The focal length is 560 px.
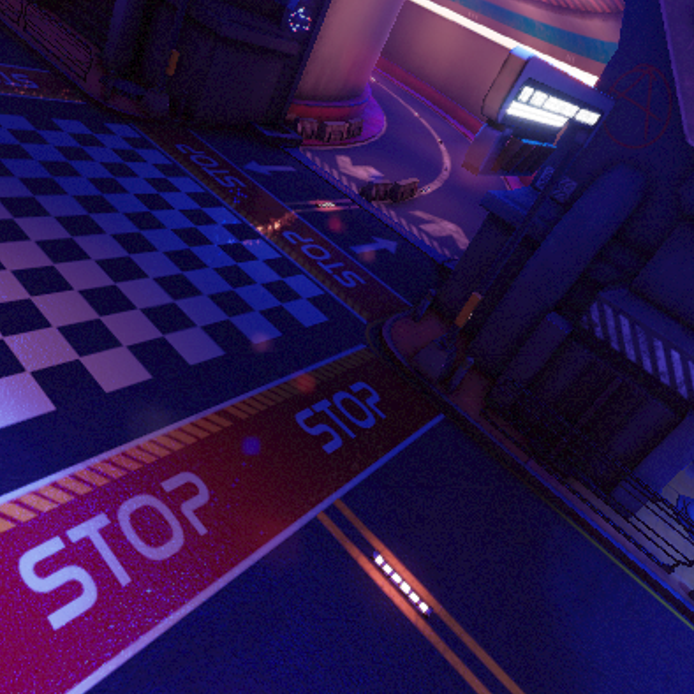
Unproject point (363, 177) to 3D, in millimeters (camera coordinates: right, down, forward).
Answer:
(765, -8160, 26103)

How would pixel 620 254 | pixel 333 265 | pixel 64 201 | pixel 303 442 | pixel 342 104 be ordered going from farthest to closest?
1. pixel 342 104
2. pixel 333 265
3. pixel 620 254
4. pixel 64 201
5. pixel 303 442

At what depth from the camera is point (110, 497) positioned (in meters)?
8.23

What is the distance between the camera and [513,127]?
25.4 feet

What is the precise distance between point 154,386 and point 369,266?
32.0 feet

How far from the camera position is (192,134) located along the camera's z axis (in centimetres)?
2088

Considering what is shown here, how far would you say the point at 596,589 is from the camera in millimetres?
11377

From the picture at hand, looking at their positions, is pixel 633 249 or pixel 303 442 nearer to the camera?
pixel 303 442

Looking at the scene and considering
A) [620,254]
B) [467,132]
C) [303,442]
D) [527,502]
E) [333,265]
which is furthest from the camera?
[467,132]

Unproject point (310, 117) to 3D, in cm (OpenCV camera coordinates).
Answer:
(-187, -1185, 2773)

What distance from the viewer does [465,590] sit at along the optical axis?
9.91m

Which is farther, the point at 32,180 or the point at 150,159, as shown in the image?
the point at 150,159

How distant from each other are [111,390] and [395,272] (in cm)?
1134

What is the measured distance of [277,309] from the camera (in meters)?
14.0

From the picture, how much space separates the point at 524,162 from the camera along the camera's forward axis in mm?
8927

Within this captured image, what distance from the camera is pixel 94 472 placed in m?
8.40

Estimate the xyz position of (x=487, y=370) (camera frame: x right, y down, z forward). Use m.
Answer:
(3.77, 0.56, 15.64)

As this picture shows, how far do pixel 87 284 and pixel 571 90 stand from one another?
32.1ft

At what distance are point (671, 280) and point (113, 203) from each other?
13556 mm

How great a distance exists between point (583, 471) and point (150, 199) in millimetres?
13001

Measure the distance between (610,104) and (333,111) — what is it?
70.1 feet

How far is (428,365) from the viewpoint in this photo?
14.1m

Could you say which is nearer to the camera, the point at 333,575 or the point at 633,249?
the point at 333,575
